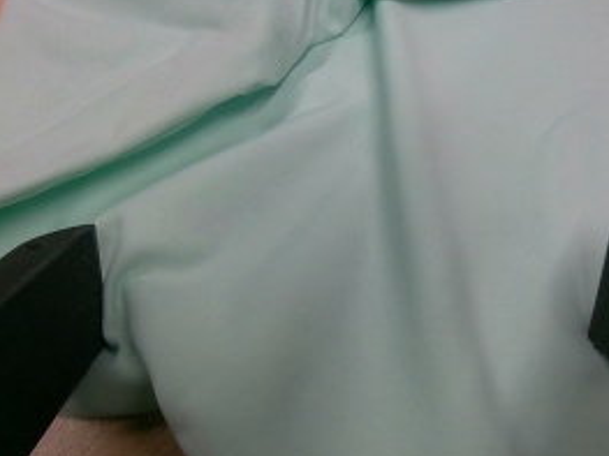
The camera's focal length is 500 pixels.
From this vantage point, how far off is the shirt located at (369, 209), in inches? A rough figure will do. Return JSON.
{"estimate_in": 4}

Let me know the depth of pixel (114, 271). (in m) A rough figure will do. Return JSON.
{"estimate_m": 0.09}

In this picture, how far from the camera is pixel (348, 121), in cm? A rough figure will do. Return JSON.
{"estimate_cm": 11}

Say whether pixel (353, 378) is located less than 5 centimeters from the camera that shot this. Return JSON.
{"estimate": false}

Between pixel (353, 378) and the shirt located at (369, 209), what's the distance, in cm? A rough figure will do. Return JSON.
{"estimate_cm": 3}

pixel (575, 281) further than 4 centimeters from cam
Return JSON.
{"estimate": true}

